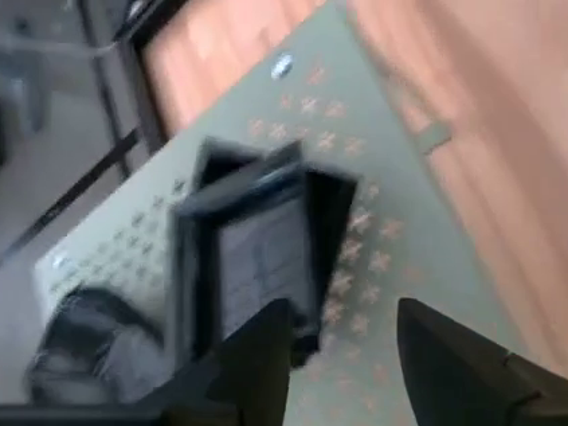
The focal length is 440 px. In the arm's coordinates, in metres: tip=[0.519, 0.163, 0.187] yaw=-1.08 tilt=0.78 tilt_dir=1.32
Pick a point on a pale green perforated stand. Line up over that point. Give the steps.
Pale green perforated stand: pixel (412, 230)
Where the gripper would land: (509, 314)
Gap right in the picture ≈ 0.005 m (measured in the arm's xy plane; from this camera angle, the point appears left of the landing spot)
Gap up in the picture ≈ 0.028 m
Picture right, in the arm's axes = (cos(yaw), sin(yaw)) = (cos(-1.08), sin(-1.08)) = (0.471, -0.882)
Picture up, in the arm's axes = (-sin(yaw), cos(yaw)) = (0.882, 0.471)
Move = gap right * picture right + gap up * picture up = 0.005 * (0.471, -0.882) + 0.028 * (0.882, 0.471) = (0.027, 0.009) m
Target = tip + move = (0.519, 0.163) + (0.027, 0.009) = (0.546, 0.172) m
Distance to move = sqrt(0.027^2 + 0.009^2) = 0.028 m
Lined up to begin with (within 0.02 m)? 0.028 >= 0.02, so no
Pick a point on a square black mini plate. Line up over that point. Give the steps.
Square black mini plate: pixel (257, 256)
Where the gripper would land: (509, 314)
Gap right in the picture ≈ -0.039 m
Gap up in the picture ≈ 0.021 m
Picture right, in the arm's axes = (cos(yaw), sin(yaw)) = (cos(-1.08), sin(-1.08)) = (0.471, -0.882)
Picture up, in the arm's axes = (-sin(yaw), cos(yaw)) = (0.882, 0.471)
Move = gap right * picture right + gap up * picture up = -0.039 * (0.471, -0.882) + 0.021 * (0.882, 0.471) = (0.000, 0.044) m
Target = tip + move = (0.519, 0.163) + (0.000, 0.044) = (0.519, 0.207) m
Distance to move = sqrt(0.000^2 + 0.044^2) = 0.044 m
Lined up to begin with (within 0.02 m)? 0.044 >= 0.02, so no
